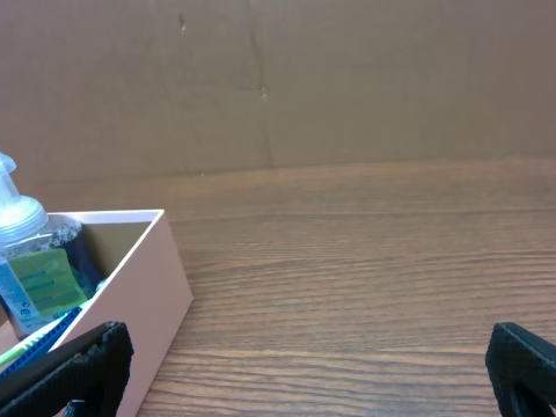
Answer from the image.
How far does the arm still need to advance before the fingertips are even with the bottle? -> Looks like 18.0 centimetres.
Euclidean distance, fingertips → the box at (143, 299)? -> The gap is 22.7 centimetres.
How big is the sideways gap from the hand to the bottle, and which way? -> Looks like 22.0 centimetres left.
